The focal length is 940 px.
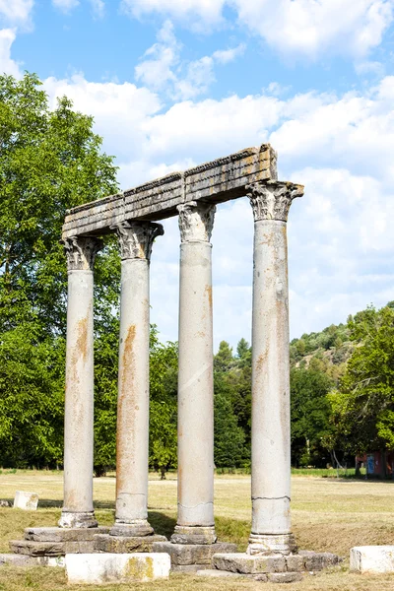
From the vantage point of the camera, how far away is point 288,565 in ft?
67.4

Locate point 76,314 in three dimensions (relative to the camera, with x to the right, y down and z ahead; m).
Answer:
(-3.72, 0.59, 28.88)

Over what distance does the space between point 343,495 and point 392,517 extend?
1987 cm

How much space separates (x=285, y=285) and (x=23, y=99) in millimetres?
25331

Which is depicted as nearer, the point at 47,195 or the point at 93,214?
the point at 93,214

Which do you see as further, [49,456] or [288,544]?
[49,456]

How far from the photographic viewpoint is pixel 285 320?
849 inches

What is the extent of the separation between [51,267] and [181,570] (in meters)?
19.5

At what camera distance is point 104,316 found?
137 feet

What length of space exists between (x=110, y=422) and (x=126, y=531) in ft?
46.0

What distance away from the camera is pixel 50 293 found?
40.5m

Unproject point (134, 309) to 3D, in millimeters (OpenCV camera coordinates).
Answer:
(-1754, 401, 26266)

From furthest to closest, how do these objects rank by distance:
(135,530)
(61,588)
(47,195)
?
(47,195) → (135,530) → (61,588)

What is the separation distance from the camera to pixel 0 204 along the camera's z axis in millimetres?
40062

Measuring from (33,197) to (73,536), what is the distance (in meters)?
17.9

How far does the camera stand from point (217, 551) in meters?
22.9

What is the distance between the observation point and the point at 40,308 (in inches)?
1618

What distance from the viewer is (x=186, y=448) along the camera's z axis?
23.5 meters

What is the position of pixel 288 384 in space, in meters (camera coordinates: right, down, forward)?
(2.07, 2.03, 21.33)

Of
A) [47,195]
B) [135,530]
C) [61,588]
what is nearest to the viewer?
[61,588]

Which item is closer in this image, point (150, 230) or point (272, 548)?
point (272, 548)

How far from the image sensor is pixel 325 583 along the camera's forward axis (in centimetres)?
1925

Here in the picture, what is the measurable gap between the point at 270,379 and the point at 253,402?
706 millimetres
